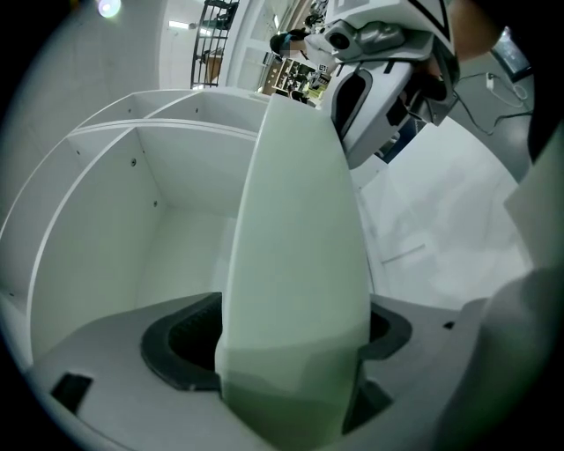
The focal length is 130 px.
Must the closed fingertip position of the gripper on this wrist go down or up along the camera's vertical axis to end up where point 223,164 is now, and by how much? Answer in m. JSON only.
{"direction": "up", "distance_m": 0.167}

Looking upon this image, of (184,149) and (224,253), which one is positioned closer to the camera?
(184,149)

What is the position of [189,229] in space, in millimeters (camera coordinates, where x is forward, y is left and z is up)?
(304, 251, -14)

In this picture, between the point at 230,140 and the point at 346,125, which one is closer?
the point at 346,125

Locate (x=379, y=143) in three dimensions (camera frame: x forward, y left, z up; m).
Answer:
(0.078, -0.072, 0.061)

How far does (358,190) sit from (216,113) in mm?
797

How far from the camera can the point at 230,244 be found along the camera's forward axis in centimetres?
32.8

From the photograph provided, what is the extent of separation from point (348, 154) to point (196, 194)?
33.0cm

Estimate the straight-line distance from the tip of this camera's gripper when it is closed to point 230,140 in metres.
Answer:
0.23

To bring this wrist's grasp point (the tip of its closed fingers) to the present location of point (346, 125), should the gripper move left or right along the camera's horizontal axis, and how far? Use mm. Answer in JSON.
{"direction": "right", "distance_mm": 42}

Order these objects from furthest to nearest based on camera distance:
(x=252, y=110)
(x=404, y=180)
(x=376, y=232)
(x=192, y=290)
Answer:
(x=376, y=232) > (x=404, y=180) > (x=252, y=110) > (x=192, y=290)

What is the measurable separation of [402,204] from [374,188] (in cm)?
19.7

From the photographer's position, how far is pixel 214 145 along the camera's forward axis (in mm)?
191

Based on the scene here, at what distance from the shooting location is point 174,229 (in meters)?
0.29

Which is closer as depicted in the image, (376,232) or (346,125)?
(346,125)

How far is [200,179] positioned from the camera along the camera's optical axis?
251 millimetres

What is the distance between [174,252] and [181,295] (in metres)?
0.10

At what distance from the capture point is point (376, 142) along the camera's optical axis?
0.257 feet

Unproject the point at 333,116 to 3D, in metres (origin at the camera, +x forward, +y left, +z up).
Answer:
(0.097, -0.045, 0.098)

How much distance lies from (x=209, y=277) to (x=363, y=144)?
1.157ft

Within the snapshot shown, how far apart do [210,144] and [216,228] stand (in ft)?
0.71

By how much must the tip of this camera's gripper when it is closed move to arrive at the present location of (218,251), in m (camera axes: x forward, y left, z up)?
(0.199, 0.174, -0.016)

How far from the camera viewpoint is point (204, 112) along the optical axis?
13.00 inches

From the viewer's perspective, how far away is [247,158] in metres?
0.22

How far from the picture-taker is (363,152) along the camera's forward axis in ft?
0.29

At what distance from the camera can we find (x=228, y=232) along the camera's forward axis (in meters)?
0.34

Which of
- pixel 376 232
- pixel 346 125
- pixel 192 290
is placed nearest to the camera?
pixel 346 125
